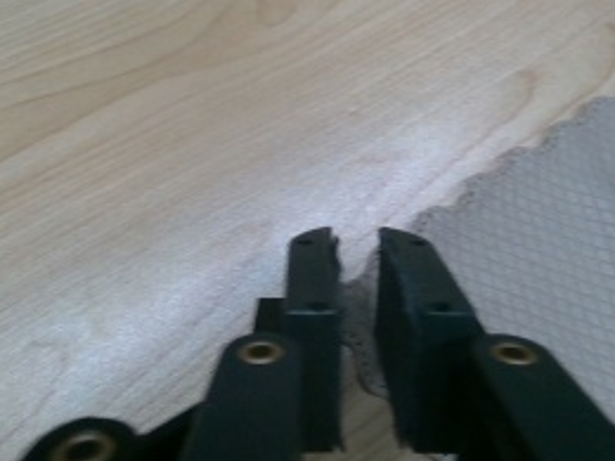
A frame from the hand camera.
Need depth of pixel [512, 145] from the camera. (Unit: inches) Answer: Approximately 5.2 inches.
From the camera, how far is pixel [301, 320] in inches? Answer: Approximately 2.9 inches.
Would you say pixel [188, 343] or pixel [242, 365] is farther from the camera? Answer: Pixel [188, 343].
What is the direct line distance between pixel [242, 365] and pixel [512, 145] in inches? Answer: Approximately 3.8 inches.
